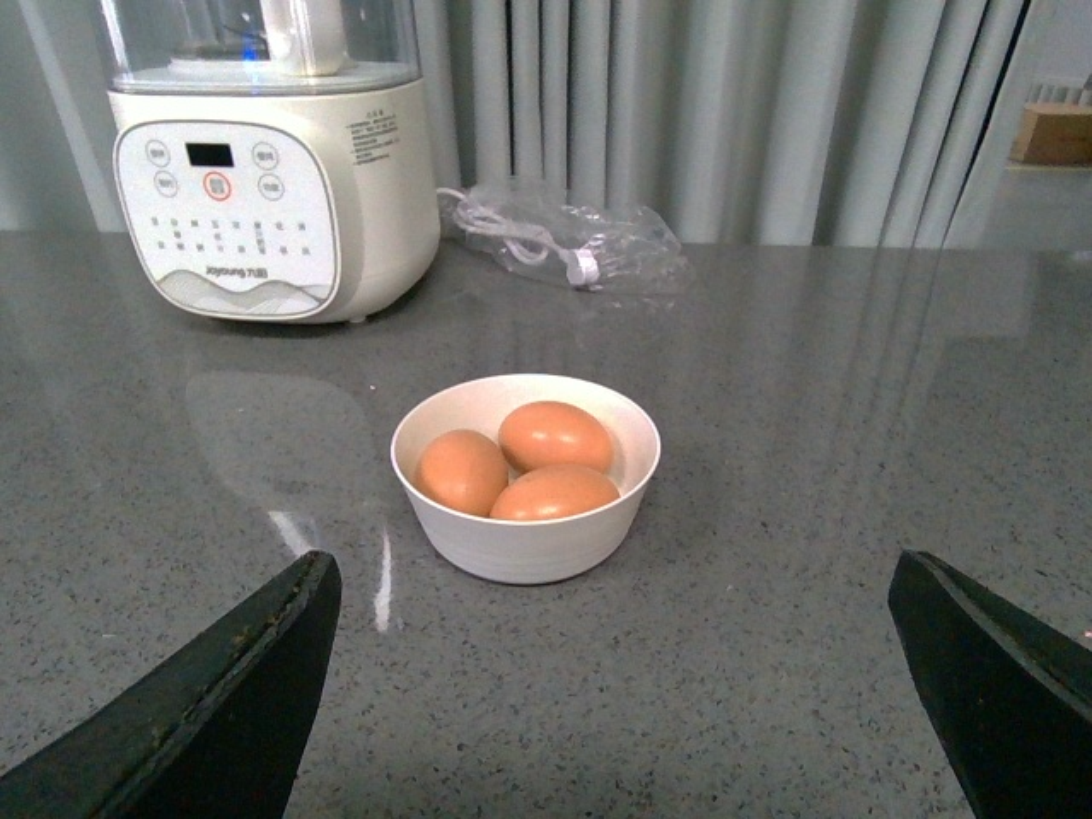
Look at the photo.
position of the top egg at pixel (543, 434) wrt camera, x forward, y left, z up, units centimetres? (32.3, 0.2, -0.8)
